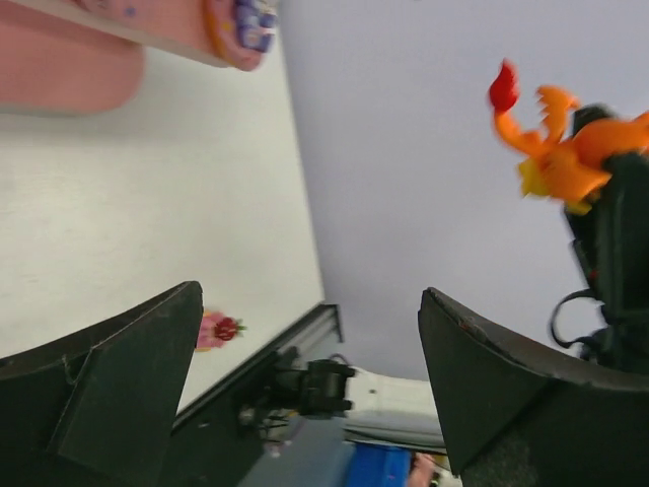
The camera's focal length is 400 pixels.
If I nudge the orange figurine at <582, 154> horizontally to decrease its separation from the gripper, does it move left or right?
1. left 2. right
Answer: 1. left
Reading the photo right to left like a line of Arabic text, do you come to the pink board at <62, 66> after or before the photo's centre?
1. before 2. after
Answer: 2. after
